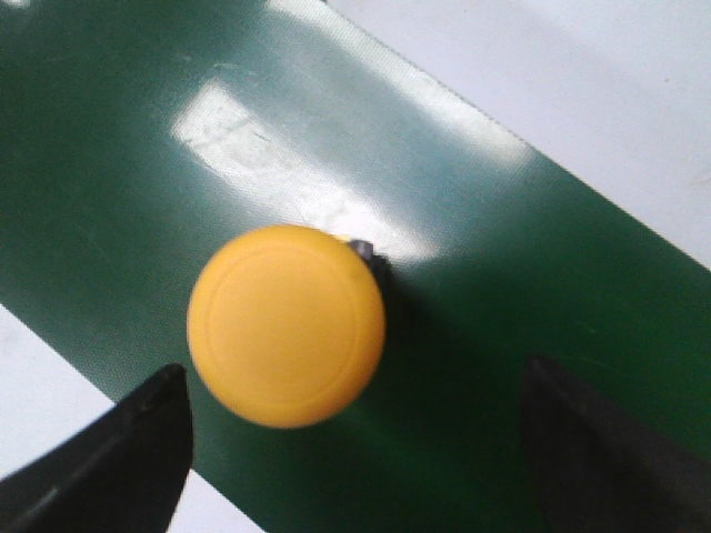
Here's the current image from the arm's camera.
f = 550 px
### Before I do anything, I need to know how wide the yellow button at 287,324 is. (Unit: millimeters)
40 mm

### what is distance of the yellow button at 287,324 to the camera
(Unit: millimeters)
105 mm

